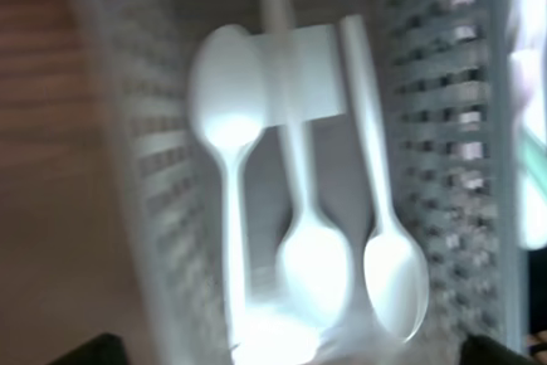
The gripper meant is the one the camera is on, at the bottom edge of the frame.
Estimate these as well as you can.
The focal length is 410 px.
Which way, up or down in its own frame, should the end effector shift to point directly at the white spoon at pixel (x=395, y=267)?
down
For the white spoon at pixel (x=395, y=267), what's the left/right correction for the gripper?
6 cm right
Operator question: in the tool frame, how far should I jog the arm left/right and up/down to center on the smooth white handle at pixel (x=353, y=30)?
3 cm right and 6 cm up
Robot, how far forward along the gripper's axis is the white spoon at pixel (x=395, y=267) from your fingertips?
about 12 cm
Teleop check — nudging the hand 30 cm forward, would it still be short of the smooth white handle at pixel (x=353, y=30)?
no
